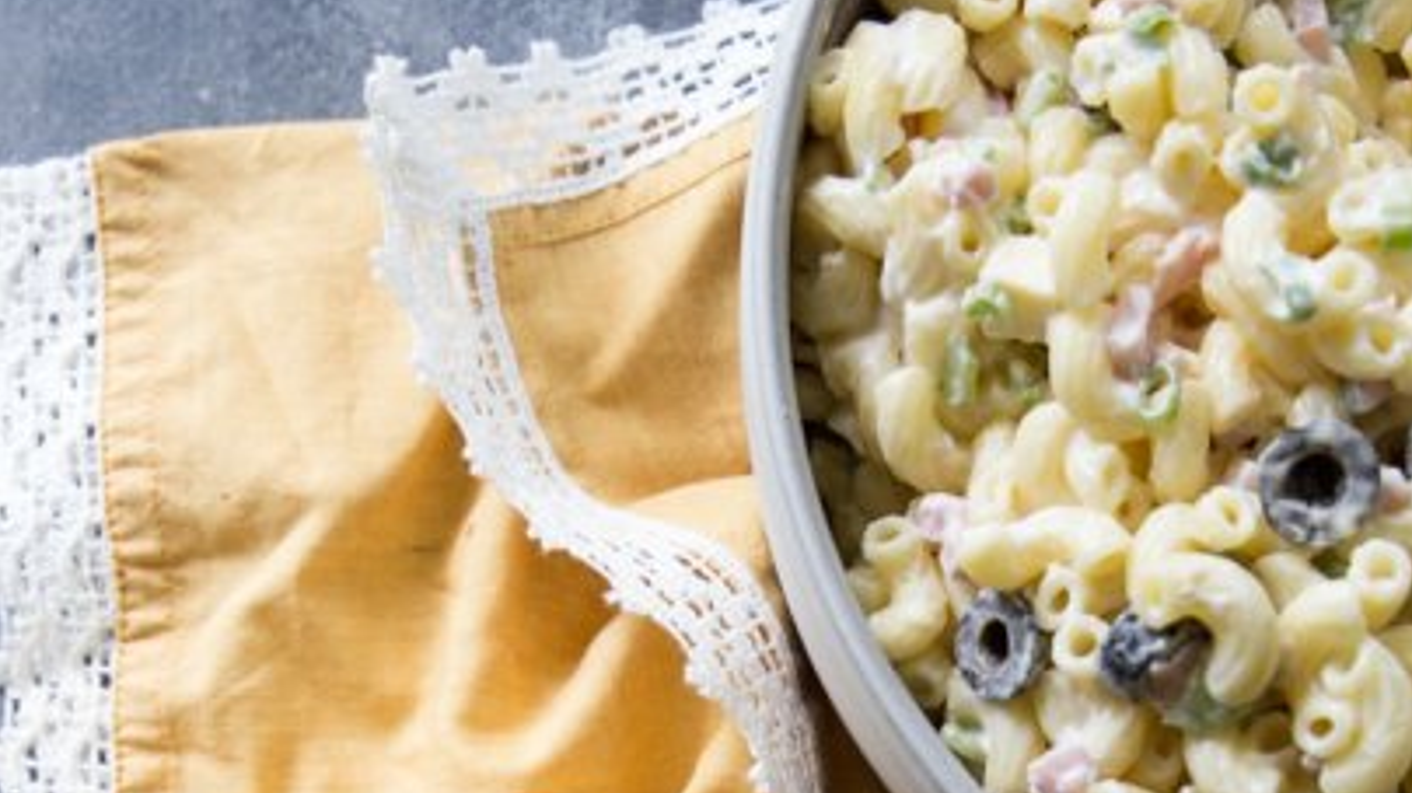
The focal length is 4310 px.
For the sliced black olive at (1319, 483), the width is 1.7 cm.
